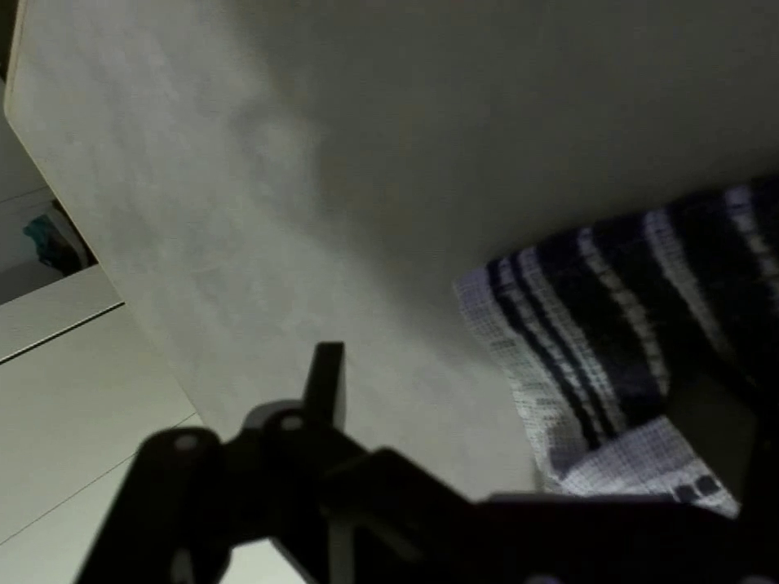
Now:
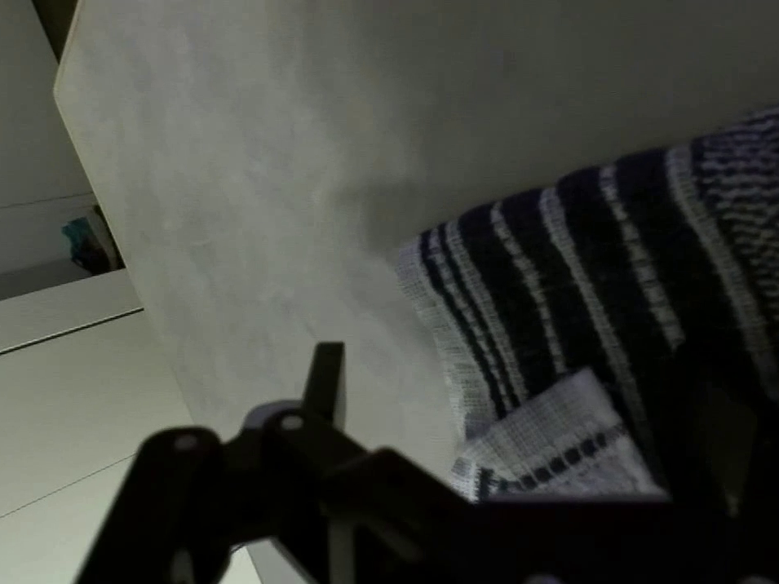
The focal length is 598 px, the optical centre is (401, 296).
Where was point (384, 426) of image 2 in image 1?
[440, 454]
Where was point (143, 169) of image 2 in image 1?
[126, 193]
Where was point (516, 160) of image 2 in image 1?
[598, 175]
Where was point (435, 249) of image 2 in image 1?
[509, 286]
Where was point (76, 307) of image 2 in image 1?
[54, 311]
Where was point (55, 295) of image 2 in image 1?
[31, 303]
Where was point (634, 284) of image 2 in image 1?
[778, 325]
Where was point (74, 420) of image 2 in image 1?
[75, 426]
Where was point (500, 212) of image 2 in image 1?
[593, 243]
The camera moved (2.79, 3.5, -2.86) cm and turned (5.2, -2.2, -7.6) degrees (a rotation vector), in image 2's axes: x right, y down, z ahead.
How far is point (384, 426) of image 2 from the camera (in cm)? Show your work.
In image 1: (440, 454)
Lens distortion: small
Corrected for the turn = (440, 454) rotated by (-5.2, 2.2, 7.6) degrees = (439, 520)
Parallax in y = 520 - 426 = 94 px
Pixels from centre = 520 - 296 = 224 px
Depth = (focal length * move down - pixels from centre * move ahead) / parallax = (598 * 3.5 - 224 * (-2.86)) / 94 = (2093 - (-640.64)) / 94 = 2733.64 / 94 = 29.1 cm
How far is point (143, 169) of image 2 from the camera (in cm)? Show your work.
In image 1: (126, 193)
Lens distortion: small
Corrected for the turn = (126, 193) rotated by (-5.2, 2.2, 7.6) degrees = (169, 216)
Parallax in y = 216 - 169 = 47 px
Pixels from centre = 216 - 296 = -80 px
Depth = (focal length * move down - pixels from centre * move ahead) / parallax = (598 * 3.5 - (-80) * (-2.86)) / 47 = (2093 - 228.8) / 47 = 1864.2 / 47 = 39.7 cm
